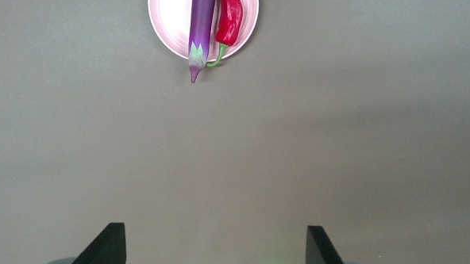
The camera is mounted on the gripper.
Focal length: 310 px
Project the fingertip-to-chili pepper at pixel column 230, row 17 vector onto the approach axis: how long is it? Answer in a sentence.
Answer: Projected onto the approach axis, the distance from the fingertips to the chili pepper at pixel column 230, row 17 comes to 0.387 m.
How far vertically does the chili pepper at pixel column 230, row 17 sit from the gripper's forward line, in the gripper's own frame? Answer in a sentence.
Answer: The TCP, moving up or down in the tool frame to center on the chili pepper at pixel column 230, row 17, needs to go 0.220 m up.
